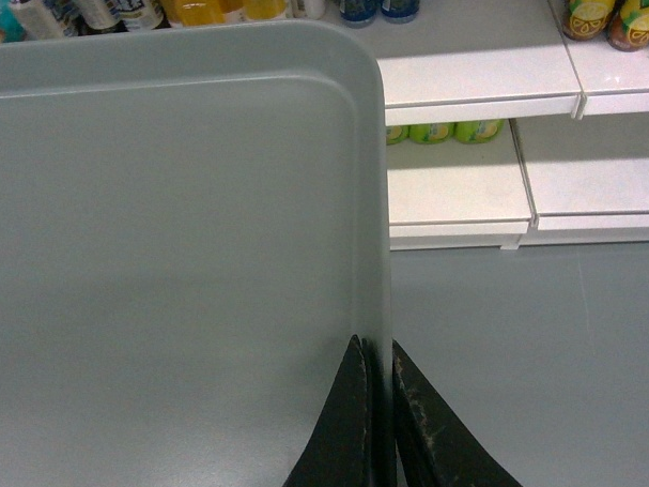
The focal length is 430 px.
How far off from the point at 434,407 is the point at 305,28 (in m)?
0.13

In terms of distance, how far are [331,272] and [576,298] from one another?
3.137 feet

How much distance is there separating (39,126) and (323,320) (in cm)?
13.2

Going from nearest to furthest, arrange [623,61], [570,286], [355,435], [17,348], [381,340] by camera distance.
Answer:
[355,435]
[381,340]
[17,348]
[623,61]
[570,286]

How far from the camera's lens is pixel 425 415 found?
0.07m

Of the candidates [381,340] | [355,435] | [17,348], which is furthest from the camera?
[17,348]

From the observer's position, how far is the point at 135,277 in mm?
120

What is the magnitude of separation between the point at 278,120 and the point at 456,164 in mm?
860

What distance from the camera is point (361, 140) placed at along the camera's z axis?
0.13 metres

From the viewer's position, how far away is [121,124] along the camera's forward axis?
154 millimetres

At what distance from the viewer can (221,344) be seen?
108 millimetres

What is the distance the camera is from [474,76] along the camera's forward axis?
0.70m

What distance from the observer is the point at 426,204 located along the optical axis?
2.950ft

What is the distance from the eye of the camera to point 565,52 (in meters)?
0.70

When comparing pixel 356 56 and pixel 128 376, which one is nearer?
pixel 128 376

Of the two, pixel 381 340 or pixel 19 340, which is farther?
pixel 19 340

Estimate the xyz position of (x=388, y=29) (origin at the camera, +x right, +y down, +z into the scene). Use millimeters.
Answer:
(117, -391, 787)

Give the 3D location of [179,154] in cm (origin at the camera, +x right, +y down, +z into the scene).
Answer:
(-4.8, -2.9, 14.2)

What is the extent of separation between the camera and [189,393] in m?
0.10

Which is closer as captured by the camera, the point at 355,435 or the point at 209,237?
the point at 355,435

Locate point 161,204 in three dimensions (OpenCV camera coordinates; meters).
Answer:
(-0.050, -0.012, 0.132)

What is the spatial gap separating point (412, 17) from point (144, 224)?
31.42 inches

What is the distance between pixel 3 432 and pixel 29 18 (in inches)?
30.72
